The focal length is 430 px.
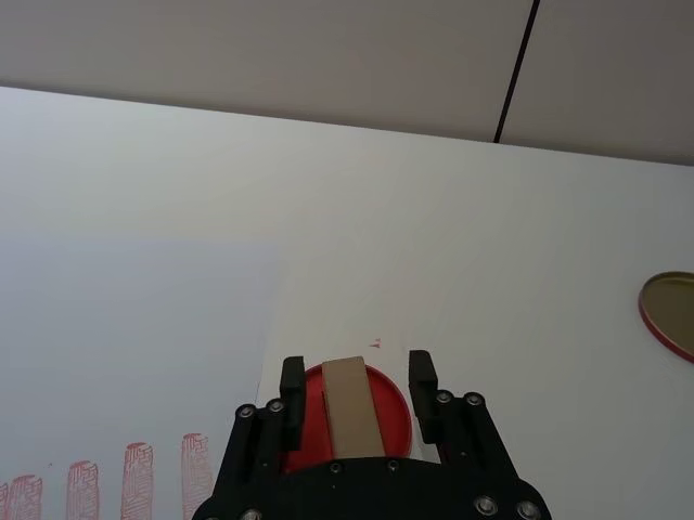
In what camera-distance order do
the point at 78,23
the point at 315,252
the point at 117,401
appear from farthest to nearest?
1. the point at 78,23
2. the point at 315,252
3. the point at 117,401

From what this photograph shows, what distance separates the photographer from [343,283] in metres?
0.29

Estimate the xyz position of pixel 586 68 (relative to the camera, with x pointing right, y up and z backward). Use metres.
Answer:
(0.194, 0.157, -0.345)

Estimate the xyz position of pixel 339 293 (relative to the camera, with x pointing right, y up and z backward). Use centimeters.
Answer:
(-0.6, -2.2, -28.4)

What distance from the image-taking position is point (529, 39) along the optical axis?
338mm

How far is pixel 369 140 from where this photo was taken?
0.39 m

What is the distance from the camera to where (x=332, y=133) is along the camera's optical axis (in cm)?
39.8

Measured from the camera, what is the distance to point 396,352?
0.26 m

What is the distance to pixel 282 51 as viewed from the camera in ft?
1.25

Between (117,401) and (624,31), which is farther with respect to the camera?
(624,31)

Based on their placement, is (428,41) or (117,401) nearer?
(117,401)

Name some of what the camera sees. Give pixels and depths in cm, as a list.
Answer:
- gold lid (671,314): 26.9 cm

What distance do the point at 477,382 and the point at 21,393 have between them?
263 mm

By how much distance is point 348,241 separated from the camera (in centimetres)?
31.2

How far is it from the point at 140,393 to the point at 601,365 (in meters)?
0.27

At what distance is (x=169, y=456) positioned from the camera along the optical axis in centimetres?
22.8

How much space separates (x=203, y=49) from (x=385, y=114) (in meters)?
0.18

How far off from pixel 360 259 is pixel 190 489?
0.560 ft
